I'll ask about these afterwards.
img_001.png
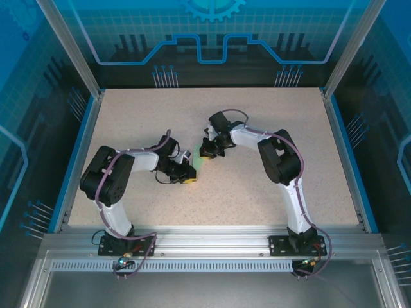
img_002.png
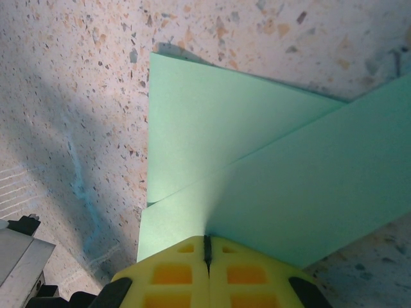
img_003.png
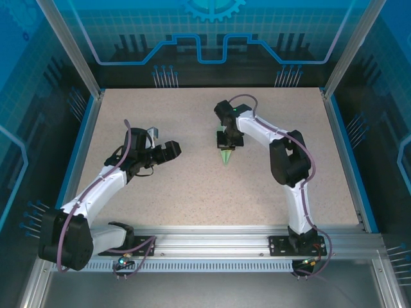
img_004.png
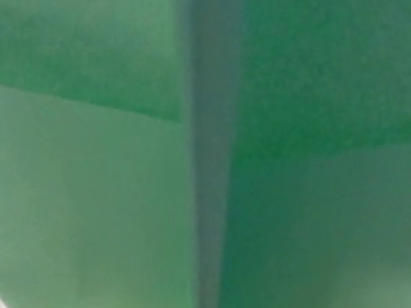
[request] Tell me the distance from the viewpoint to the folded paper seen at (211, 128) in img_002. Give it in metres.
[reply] Approximately 0.076 m
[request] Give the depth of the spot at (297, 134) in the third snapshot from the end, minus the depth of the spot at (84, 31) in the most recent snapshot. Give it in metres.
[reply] -0.042 m
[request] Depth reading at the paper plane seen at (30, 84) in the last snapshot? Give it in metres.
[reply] Approximately 0.104 m
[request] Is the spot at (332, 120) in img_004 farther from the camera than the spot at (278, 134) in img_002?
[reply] Yes
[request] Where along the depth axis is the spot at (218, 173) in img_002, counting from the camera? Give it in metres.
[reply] Approximately 0.080 m
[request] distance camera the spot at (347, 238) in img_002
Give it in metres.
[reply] Approximately 0.060 m
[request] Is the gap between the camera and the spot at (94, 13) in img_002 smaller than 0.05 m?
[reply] No
